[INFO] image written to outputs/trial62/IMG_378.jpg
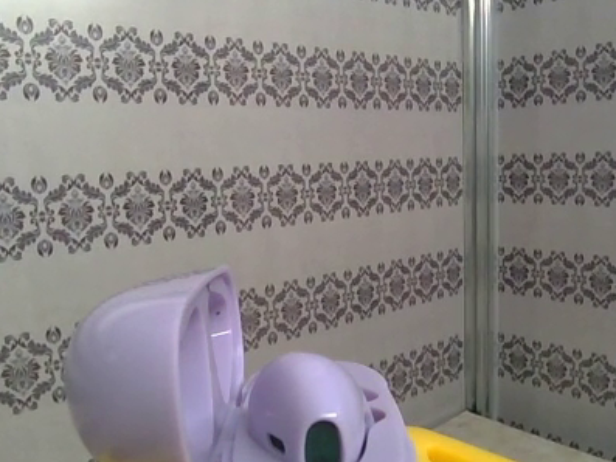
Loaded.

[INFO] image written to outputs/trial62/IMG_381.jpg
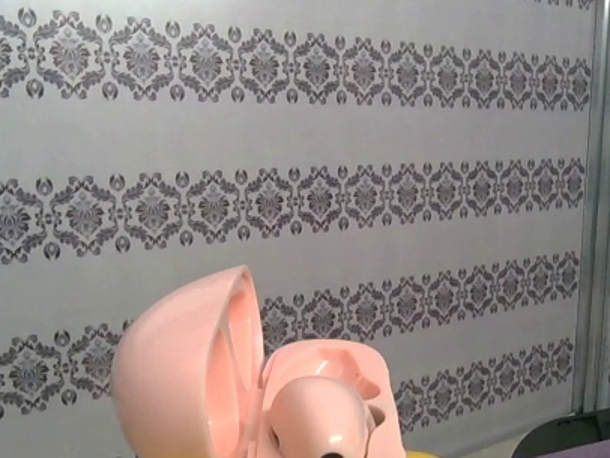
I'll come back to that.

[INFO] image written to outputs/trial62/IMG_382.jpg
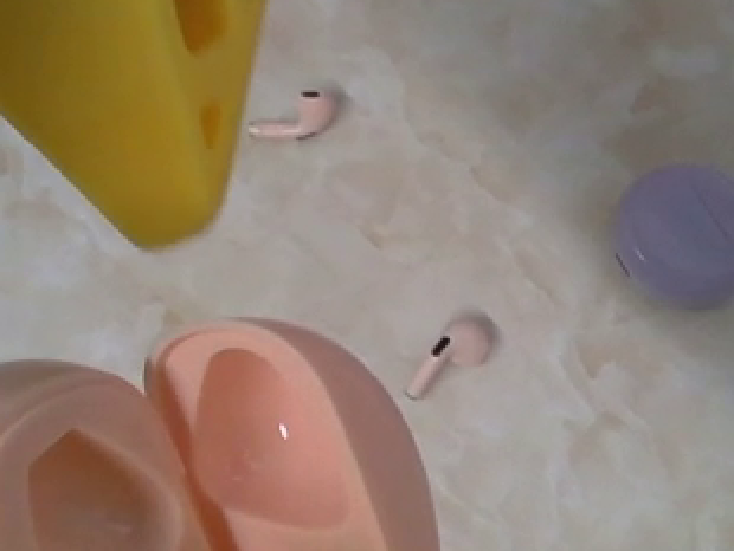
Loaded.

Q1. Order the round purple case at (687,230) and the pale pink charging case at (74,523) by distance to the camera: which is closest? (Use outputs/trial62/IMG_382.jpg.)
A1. the pale pink charging case

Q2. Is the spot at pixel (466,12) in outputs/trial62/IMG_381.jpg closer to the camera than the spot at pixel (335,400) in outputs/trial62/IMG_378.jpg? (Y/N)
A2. N

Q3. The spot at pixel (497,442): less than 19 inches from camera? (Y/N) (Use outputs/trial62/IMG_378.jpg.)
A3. N

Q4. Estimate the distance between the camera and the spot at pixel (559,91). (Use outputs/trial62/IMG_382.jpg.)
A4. about 13.6 inches

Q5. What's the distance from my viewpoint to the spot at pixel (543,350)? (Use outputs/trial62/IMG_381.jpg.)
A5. about 33.2 inches

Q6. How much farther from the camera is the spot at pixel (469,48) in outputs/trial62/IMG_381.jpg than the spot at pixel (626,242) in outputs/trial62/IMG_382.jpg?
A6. 16.2 inches

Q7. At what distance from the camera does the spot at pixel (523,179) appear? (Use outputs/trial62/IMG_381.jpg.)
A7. about 31.0 inches

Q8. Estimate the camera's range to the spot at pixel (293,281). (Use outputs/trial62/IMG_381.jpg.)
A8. about 25.0 inches

